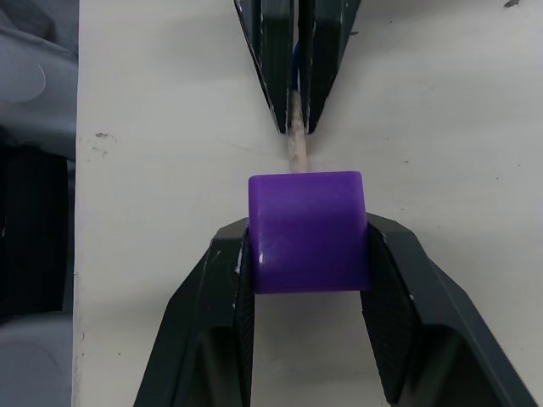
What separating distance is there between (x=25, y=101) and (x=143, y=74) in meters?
0.20

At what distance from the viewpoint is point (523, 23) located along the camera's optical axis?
0.401ft

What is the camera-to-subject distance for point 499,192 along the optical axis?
0.11 meters

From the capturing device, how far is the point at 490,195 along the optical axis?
0.11 meters

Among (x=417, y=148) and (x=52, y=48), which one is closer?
(x=417, y=148)

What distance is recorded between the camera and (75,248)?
0.11 m

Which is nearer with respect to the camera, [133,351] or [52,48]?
[133,351]

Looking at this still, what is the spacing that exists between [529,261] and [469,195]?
2.6cm

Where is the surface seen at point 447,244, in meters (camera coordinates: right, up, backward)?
(0.054, -0.013, -0.101)

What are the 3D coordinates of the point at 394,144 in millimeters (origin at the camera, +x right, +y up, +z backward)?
(41, 19, -110)

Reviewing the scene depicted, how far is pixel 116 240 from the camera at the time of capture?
0.346 feet

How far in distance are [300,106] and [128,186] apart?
62mm

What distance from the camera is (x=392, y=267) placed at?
0.07 metres

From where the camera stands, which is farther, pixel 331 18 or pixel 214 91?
pixel 214 91

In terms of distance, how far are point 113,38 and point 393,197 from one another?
0.12m

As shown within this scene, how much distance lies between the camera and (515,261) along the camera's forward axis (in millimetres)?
100

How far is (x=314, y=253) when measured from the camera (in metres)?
0.08

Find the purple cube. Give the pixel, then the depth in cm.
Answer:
(307, 231), 7.9 cm
